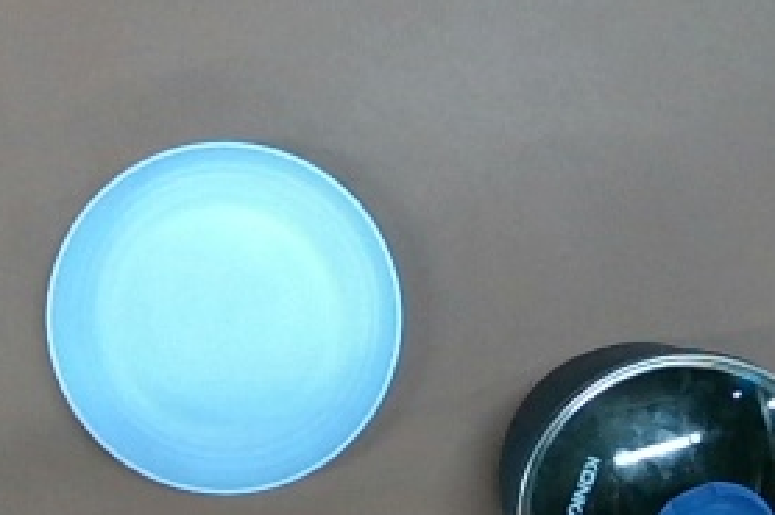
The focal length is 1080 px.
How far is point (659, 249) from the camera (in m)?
0.622
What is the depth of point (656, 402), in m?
0.545
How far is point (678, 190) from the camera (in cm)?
61.7
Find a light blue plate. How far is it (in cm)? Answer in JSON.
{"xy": [221, 304], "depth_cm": 62.7}
